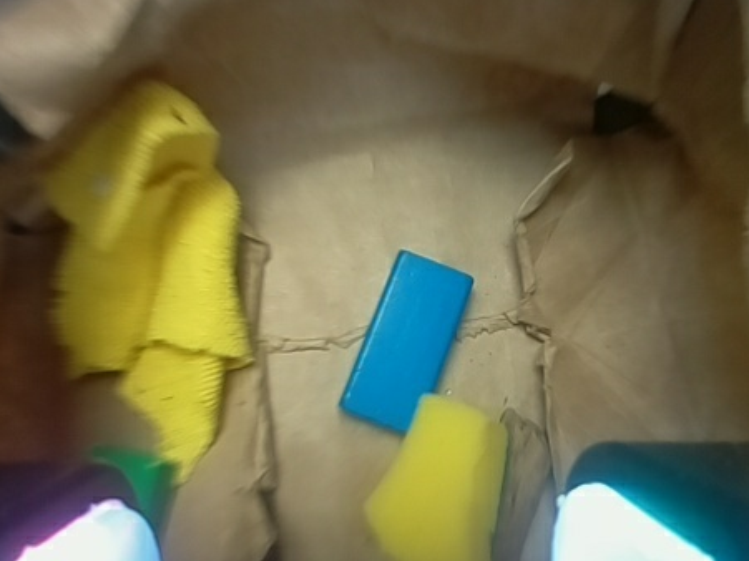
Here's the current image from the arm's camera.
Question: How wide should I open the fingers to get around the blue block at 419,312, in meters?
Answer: 0.028 m

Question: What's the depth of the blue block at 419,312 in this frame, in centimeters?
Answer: 19.5 cm

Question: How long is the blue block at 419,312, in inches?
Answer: 2.4 in

